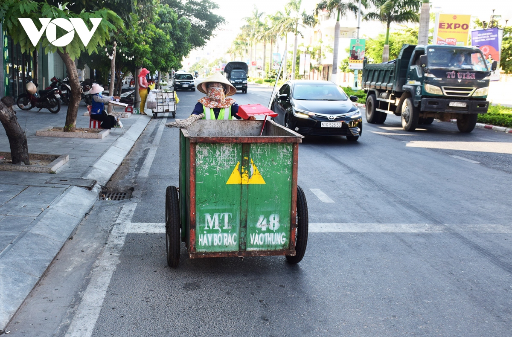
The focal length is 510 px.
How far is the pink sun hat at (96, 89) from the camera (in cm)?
1225.8
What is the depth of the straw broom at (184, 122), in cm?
502.3
